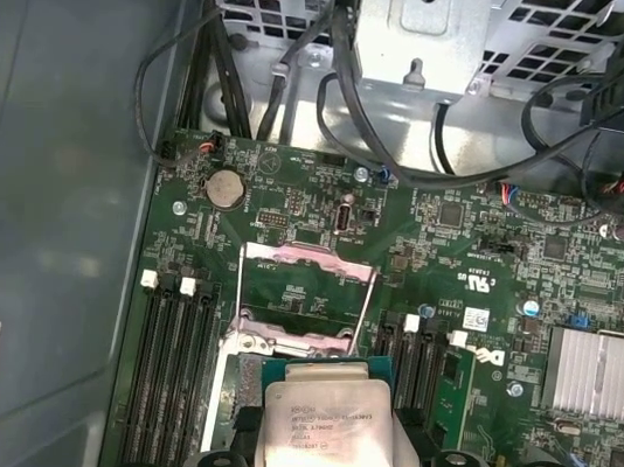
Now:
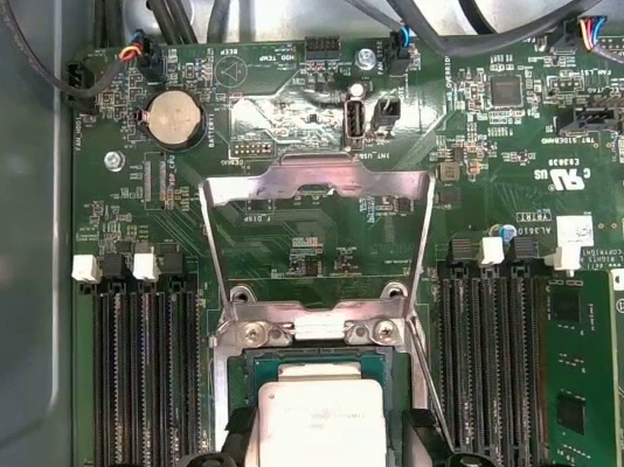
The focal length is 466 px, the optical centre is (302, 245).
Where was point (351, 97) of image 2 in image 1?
[344, 202]
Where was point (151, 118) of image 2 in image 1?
[209, 186]
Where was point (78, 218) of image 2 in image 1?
[147, 241]
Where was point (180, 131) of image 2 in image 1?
[227, 199]
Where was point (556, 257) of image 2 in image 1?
[451, 336]
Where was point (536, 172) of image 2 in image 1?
[459, 274]
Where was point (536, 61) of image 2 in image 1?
[476, 199]
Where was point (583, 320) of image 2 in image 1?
[456, 380]
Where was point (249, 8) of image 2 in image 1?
[291, 115]
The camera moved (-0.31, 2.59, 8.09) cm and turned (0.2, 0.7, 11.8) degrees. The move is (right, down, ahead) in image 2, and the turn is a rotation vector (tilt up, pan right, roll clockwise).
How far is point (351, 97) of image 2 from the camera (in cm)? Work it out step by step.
In image 1: (344, 202)
Lens distortion: small
With the camera's turn undone = (344, 202) rotated by (-0.2, -0.7, -11.8) degrees = (329, 197)
Disparity in y = 197 - 97 = 100 px
Pixels from centre = 197 - 245 = -48 px
Depth = (focal length * move down - pixels from centre * move ahead) / disparity = (466 * 2.59 - (-48) * 8.09) / 100 = (1206.94 - (-388.32)) / 100 = 1595.26 / 100 = 16.0 cm
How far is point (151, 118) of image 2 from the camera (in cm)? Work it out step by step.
In image 1: (209, 186)
Lens distortion: small
With the camera's turn undone = (209, 186) rotated by (-0.2, -0.7, -11.8) degrees = (193, 208)
Disparity in y = 208 - 118 = 90 px
Pixels from centre = 208 - 245 = -37 px
Depth = (focal length * move down - pixels from centre * move ahead) / disparity = (466 * 2.59 - (-37) * 8.09) / 90 = (1206.94 - (-299.33)) / 90 = 1506.27 / 90 = 16.7 cm
